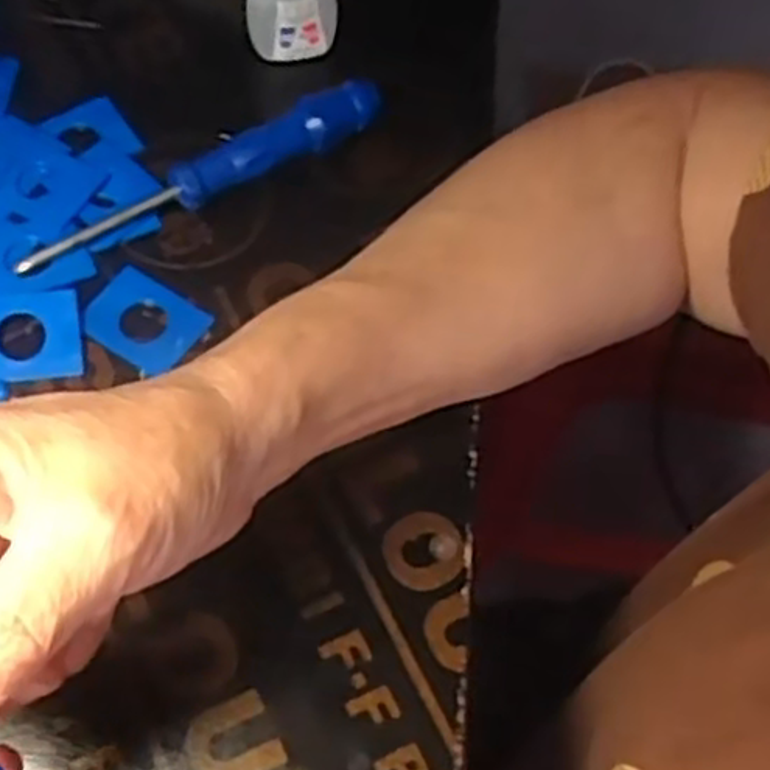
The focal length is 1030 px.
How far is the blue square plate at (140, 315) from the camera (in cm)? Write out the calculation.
Edge pixels: (100, 291), (187, 355)
True size parallel to the image plane ~ 3.9 cm
Size in pixels = sqrt((187 - 100)**2 + (355 - 291)**2) = 108 px
Depth = focal length * true size / size in pixels = 1030 * 3.9 / 108 = 37.2 cm
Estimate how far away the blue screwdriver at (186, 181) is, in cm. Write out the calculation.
Edge pixels: (14, 273), (380, 91)
True size parallel to the image plane ~ 15.5 cm
Size in pixels = sqrt((380 - 14)**2 + (273 - 91)**2) = 409 px
Depth = focal length * true size / size in pixels = 1030 * 15.5 / 409 = 39.0 cm
